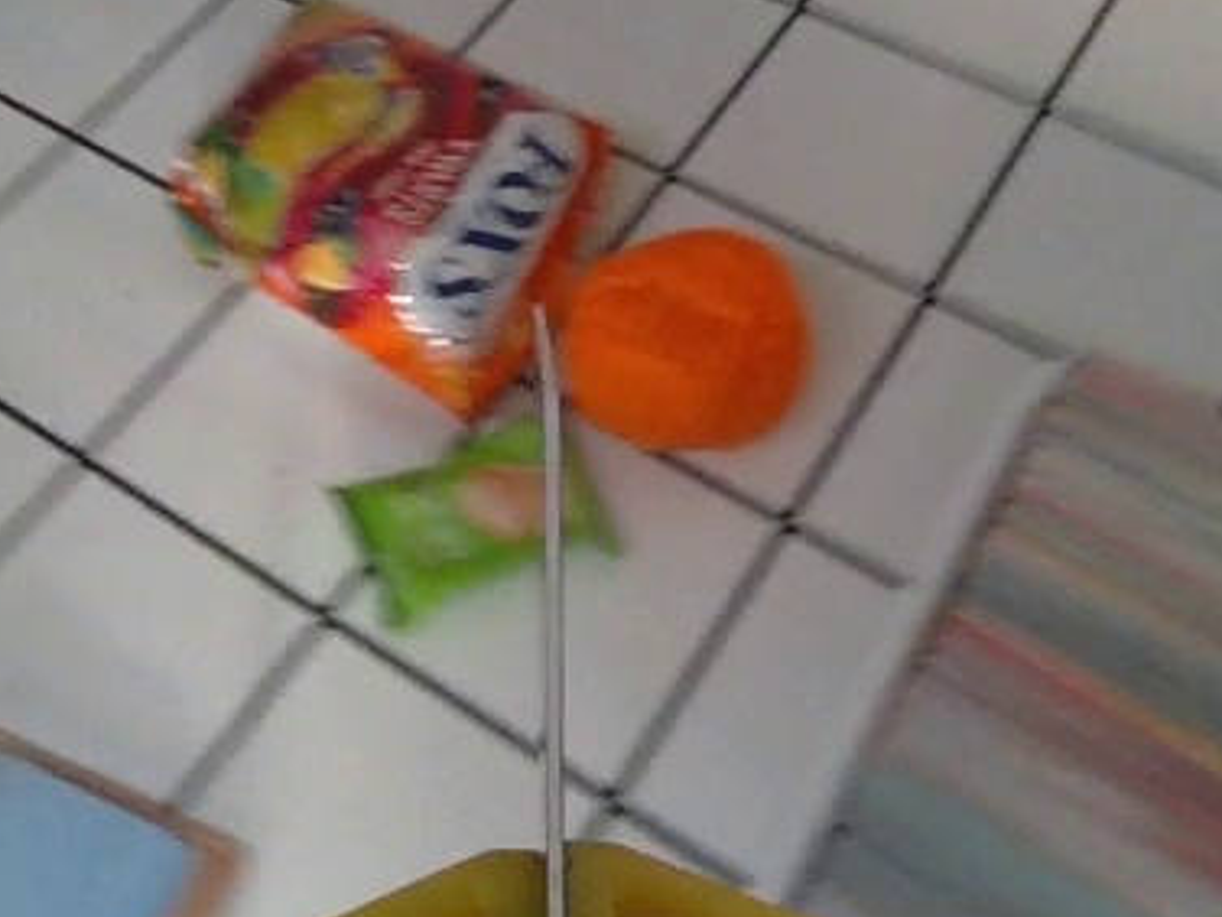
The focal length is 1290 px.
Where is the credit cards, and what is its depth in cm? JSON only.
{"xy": [1139, 694], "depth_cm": 29.9}
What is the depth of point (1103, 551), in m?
0.317
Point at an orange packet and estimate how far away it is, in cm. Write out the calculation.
Position in the image: (684, 336)
Opposite edges: (685, 232), (685, 450)
Apparent span = 450 - 232 = 218 px
True span ≈ 6.4 cm
Distance = focal length × true span / apparent span = 1290 × 6.4 / 218 = 37.9 cm
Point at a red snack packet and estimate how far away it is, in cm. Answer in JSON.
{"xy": [391, 206], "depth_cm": 39.9}
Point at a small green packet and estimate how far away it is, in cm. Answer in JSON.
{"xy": [472, 515], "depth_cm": 37.5}
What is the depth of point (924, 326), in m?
0.419
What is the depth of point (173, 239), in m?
0.452
